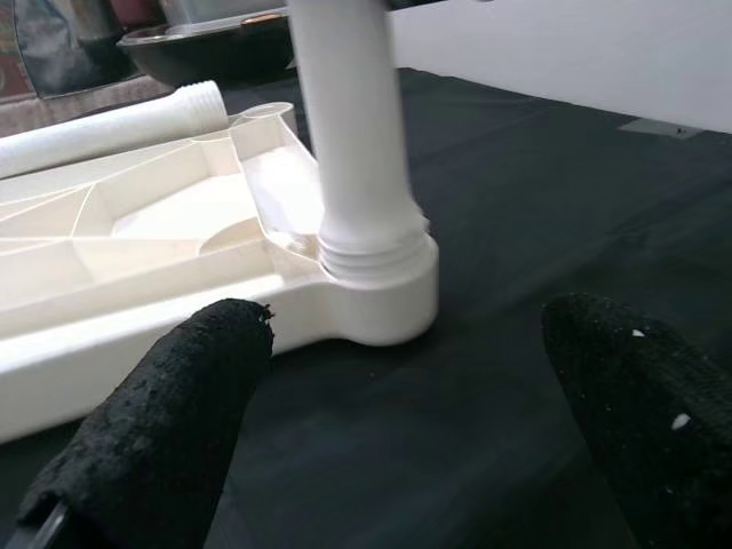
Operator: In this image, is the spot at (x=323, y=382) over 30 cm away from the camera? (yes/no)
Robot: no
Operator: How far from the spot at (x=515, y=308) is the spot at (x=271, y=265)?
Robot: 12.0 cm
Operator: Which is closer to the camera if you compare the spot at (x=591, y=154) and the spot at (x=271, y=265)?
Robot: the spot at (x=271, y=265)
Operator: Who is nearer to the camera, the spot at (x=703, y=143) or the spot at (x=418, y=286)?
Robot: the spot at (x=418, y=286)
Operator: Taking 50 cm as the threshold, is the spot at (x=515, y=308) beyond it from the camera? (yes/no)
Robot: no
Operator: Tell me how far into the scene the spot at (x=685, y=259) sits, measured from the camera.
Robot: 24.9 cm
